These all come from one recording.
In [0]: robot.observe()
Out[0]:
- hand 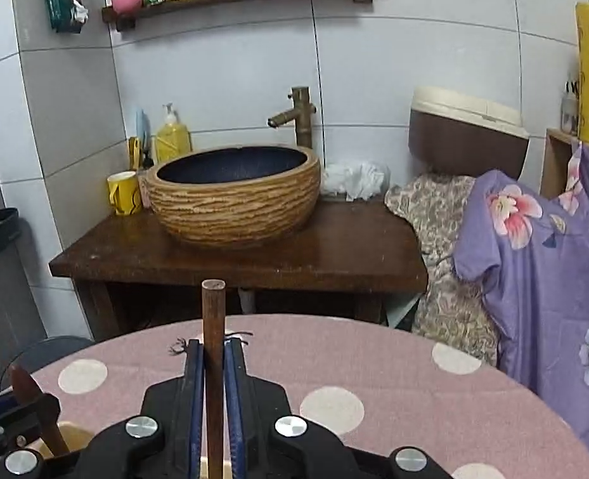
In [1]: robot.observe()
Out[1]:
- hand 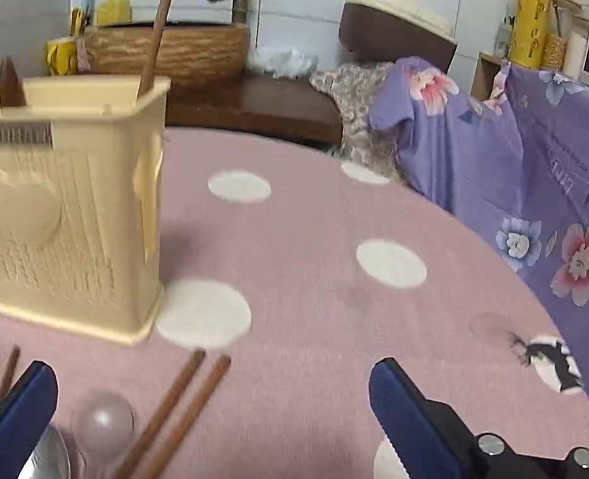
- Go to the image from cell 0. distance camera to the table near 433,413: 0.388 m
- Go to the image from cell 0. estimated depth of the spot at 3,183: 0.742 m
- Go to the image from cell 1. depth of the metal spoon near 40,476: 0.130 m
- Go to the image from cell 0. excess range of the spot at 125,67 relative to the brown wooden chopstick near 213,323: 0.875 m
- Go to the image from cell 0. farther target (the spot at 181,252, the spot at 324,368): the spot at 181,252
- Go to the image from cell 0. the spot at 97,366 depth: 0.456 m
